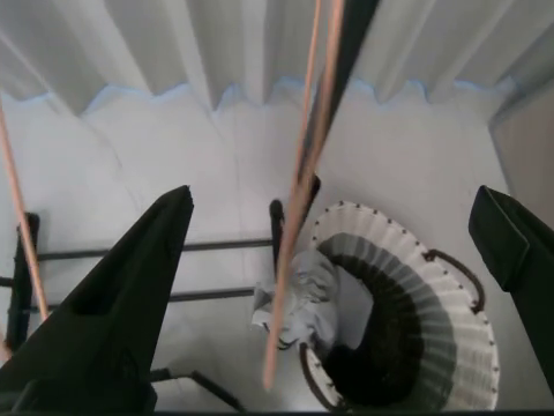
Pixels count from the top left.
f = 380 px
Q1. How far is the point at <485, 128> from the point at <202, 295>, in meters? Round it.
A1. 1.13

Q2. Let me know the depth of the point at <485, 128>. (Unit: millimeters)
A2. 1302

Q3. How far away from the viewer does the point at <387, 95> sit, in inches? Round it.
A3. 49

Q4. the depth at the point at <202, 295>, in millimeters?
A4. 1091

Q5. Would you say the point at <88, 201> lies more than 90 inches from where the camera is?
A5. nope

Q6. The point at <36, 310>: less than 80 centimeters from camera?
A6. nope

